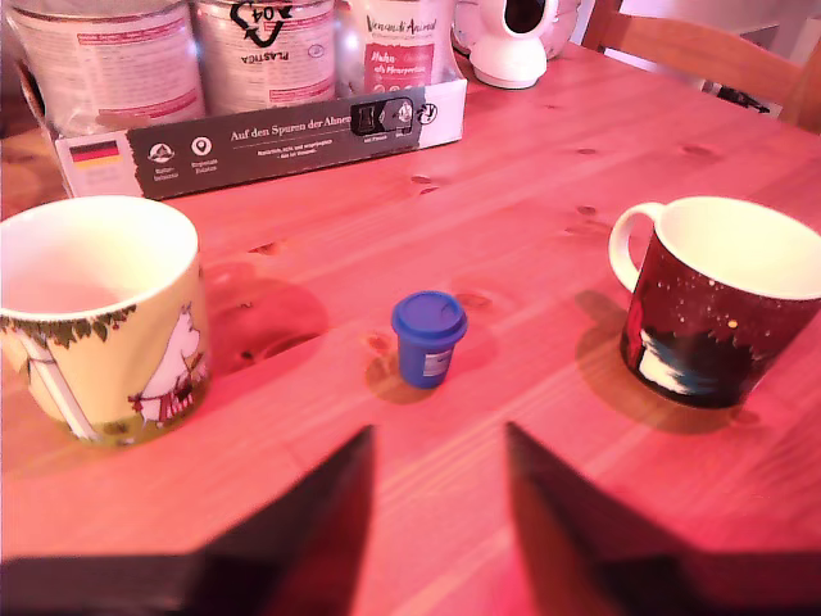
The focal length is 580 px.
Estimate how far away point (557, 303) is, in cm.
35.0
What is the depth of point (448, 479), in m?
0.25
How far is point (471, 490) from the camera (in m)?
0.25
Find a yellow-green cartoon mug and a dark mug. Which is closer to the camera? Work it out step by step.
Yellow-green cartoon mug: pixel (96, 313), depth ≈ 20.0 cm
Dark mug: pixel (721, 302), depth ≈ 24.8 cm
Depths: 20.0 < 24.8
Closer to the camera: yellow-green cartoon mug
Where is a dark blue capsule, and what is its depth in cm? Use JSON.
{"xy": [429, 335], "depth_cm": 26.2}
